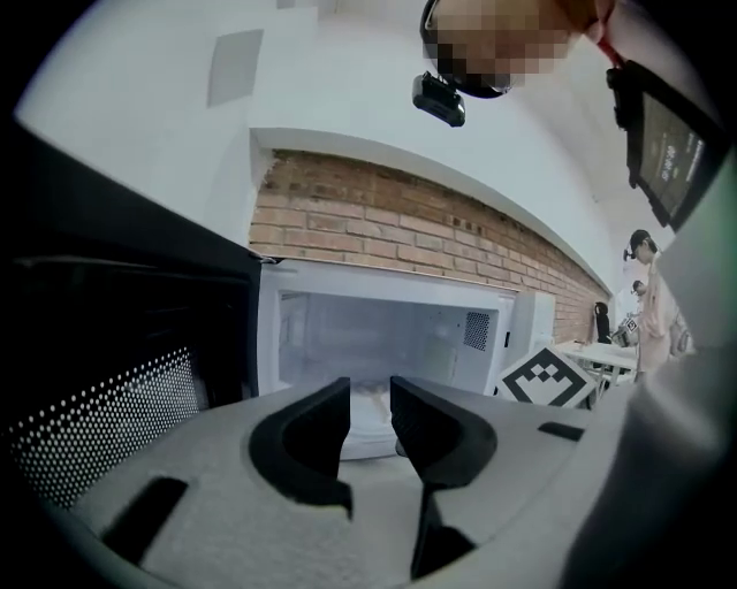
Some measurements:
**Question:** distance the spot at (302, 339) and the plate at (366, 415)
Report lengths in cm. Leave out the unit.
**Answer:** 23.7

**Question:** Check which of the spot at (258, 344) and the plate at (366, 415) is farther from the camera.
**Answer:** plate at (366, 415)

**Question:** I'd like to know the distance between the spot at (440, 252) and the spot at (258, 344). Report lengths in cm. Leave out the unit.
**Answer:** 62.9

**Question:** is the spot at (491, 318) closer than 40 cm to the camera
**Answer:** yes

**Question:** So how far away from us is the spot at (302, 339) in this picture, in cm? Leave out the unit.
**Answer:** 39.1

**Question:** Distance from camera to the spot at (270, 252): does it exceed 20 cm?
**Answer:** yes

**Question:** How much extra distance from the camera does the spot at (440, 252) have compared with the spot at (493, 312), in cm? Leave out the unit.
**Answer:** 39.3

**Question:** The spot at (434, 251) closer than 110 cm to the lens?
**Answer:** yes

